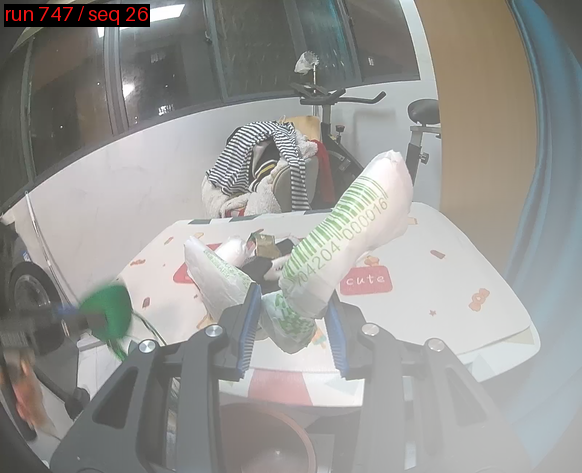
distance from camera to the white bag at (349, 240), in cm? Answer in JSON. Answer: {"result_cm": 9.1}
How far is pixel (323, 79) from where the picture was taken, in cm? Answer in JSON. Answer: {"result_cm": 150.4}
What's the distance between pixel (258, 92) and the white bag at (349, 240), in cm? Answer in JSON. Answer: {"result_cm": 176.3}
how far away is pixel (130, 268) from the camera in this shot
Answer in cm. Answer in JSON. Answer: {"result_cm": 56.6}
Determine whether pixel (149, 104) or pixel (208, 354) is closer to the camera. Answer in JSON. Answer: {"result": "pixel (208, 354)"}
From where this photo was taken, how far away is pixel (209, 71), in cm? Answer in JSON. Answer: {"result_cm": 118.9}
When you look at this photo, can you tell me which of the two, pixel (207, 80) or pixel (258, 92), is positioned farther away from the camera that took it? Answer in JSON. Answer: {"result": "pixel (258, 92)"}
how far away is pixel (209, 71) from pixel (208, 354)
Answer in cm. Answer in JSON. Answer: {"result_cm": 170.7}
